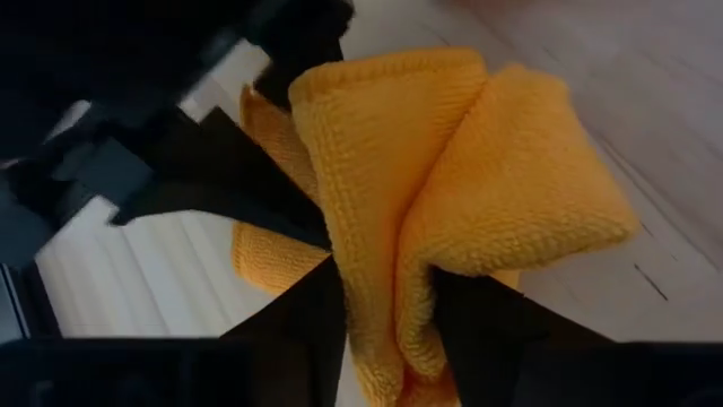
Left/right offset of the orange towel at column 452, row 182 with respect to the end effector in cm?
right: 1.2 centimetres
Operator here: in the gripper camera, should I jog up or down to aim at the orange towel at column 452, row 182?
[A] down
[B] up
[B] up
Depth estimate for the orange towel at column 452, row 182, please.
[A] 15.1 centimetres
[B] 9.4 centimetres
[B] 9.4 centimetres
